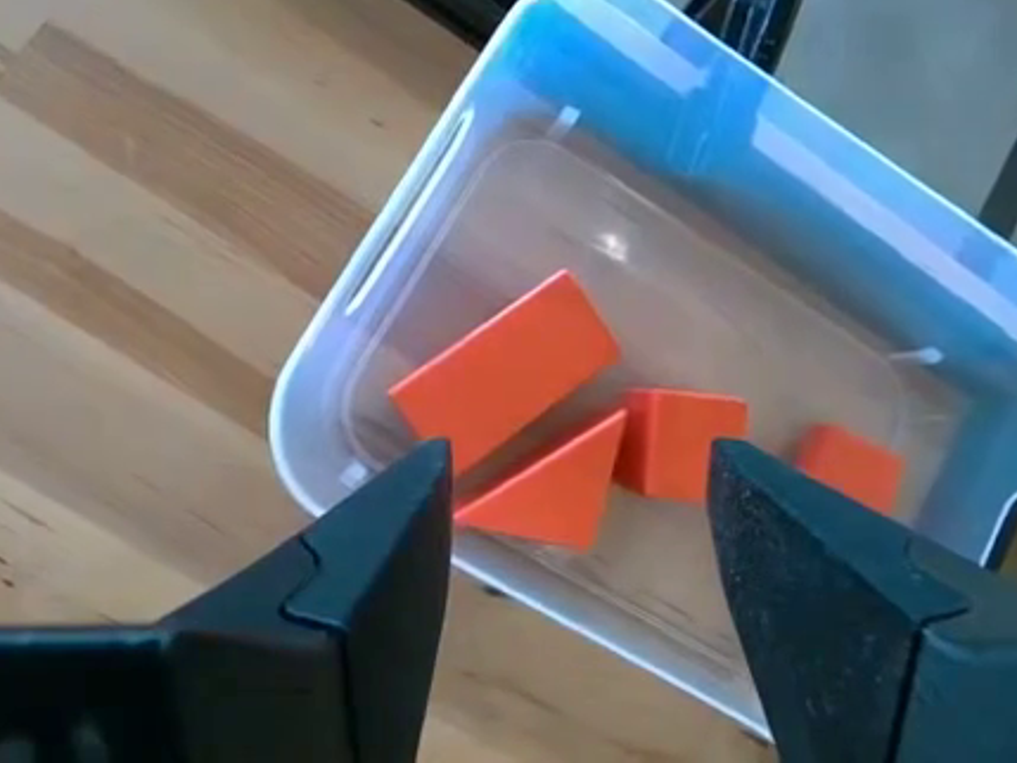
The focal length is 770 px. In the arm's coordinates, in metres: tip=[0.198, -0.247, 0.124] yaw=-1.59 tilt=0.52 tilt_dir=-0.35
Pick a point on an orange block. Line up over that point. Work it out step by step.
Orange block: pixel (468, 399)
Where the gripper would land: (486, 452)
Offset right in the image ≈ -0.005 m
Offset up in the image ≈ 0.015 m
Image right, in the arm's axes = (cos(yaw), sin(yaw)) = (cos(-1.59), sin(-1.59)) = (-0.019, -1.000)
Image up, in the arm's axes = (-sin(yaw), cos(yaw)) = (1.000, -0.019)
Move = offset right · image right + offset up · image up = -0.005 · (-0.019, -1.000) + 0.015 · (1.000, -0.019) = (0.015, 0.005) m
New position = tip + move = (0.198, -0.247) + (0.015, 0.005) = (0.213, -0.242) m
Distance to move = √(0.015² + 0.005²) = 0.016 m
Lined up before the move (within 0.02 m)? 0.016 < 0.02, so yes
